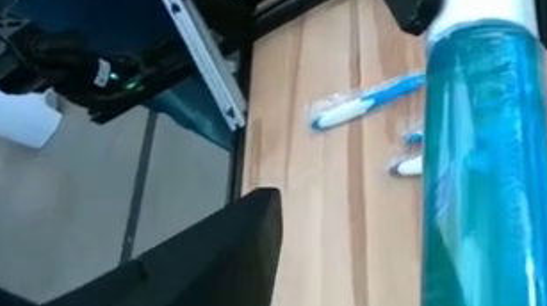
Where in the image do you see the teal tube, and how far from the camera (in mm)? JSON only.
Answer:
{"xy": [487, 219], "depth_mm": 82}

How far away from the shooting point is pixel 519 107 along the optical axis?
0.089 metres

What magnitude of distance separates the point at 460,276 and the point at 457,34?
4.4 centimetres

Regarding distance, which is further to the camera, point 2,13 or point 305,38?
point 2,13

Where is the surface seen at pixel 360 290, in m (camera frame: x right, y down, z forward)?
(0.064, 0.100, 0.424)

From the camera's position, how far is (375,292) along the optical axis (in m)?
0.414

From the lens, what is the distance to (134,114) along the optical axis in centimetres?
259.7

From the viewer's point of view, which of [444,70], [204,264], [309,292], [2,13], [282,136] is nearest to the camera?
[204,264]

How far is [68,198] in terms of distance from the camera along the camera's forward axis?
268.2 centimetres

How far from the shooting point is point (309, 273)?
466 millimetres

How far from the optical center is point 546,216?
0.082 m

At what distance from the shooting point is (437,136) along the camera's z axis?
0.094 metres

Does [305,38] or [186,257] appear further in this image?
[305,38]

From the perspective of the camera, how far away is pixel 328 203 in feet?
1.570

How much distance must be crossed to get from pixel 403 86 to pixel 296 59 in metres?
0.155

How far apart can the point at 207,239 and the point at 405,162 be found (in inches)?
14.10

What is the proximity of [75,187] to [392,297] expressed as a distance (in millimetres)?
2457

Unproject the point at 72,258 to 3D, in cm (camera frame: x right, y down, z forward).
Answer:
(-75.7, 40.4, 244.4)
